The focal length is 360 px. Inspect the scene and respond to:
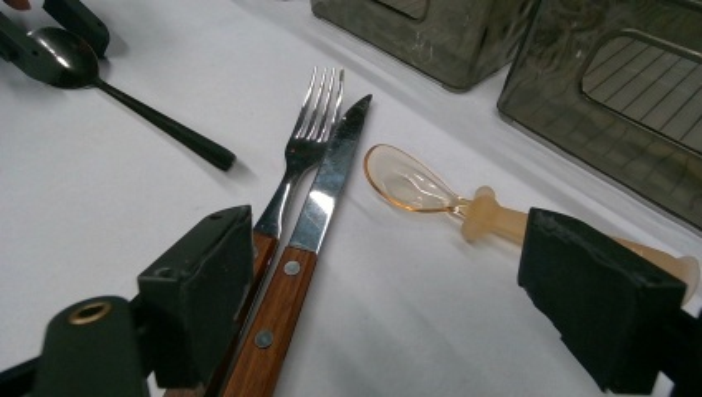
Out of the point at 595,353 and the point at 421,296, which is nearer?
the point at 595,353

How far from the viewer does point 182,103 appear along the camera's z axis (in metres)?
0.212

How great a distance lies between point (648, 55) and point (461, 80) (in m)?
0.141

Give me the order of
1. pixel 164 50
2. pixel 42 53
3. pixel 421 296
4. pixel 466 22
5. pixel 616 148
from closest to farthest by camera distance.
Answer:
pixel 421 296 → pixel 616 148 → pixel 466 22 → pixel 42 53 → pixel 164 50

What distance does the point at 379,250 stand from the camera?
0.149 m

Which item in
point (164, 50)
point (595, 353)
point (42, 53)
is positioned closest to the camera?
point (595, 353)

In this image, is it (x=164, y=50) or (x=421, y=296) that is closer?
(x=421, y=296)

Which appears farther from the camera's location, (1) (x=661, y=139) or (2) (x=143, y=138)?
(2) (x=143, y=138)

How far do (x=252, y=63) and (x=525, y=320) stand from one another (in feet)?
0.706

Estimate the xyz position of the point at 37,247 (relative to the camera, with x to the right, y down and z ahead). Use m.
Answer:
(-0.134, 0.020, 0.152)

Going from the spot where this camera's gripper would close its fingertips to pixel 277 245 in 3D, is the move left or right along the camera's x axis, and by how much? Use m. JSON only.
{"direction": "left", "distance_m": 0.038}

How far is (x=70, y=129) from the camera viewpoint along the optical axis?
0.656 feet

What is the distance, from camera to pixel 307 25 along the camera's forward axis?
0.269m

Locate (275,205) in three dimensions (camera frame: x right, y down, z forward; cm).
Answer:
(-3.3, 0.3, 15.9)

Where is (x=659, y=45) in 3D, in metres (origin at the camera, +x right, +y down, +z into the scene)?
(0.113, -0.056, 0.130)

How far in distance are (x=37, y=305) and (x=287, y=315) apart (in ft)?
0.324

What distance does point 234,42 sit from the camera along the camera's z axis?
256 mm

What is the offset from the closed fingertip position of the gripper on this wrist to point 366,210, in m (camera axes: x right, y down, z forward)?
(-0.001, -0.003, 0.049)

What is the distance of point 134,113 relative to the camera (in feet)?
0.682

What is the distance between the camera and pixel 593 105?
0.515 feet

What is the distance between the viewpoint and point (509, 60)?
228mm

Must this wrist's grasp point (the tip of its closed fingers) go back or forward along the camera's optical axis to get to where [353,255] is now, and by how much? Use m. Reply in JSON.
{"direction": "forward", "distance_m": 0.035}

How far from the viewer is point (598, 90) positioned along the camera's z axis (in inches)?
8.36

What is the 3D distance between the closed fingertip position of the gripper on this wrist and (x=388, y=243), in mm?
41

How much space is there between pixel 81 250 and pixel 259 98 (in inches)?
4.69

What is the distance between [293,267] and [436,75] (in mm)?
150

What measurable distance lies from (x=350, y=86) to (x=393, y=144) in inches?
2.21
